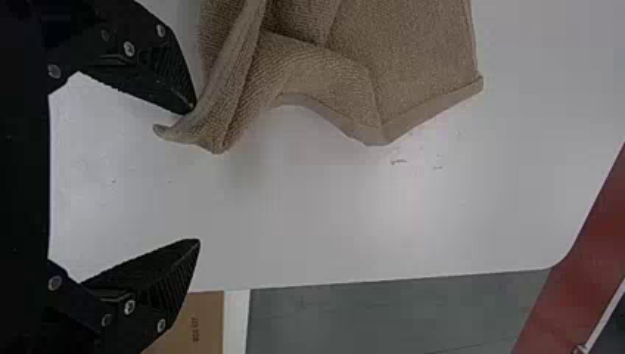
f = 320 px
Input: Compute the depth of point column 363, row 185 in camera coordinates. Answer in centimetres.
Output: Approximately 30 cm.
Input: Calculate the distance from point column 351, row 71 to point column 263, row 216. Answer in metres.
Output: Approximately 0.14 m.
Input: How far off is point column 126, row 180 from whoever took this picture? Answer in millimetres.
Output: Approximately 234 mm.
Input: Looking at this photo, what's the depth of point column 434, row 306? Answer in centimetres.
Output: Approximately 166 cm.
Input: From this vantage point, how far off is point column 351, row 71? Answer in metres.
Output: Approximately 0.23 m.
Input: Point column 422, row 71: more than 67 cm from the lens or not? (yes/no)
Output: No.
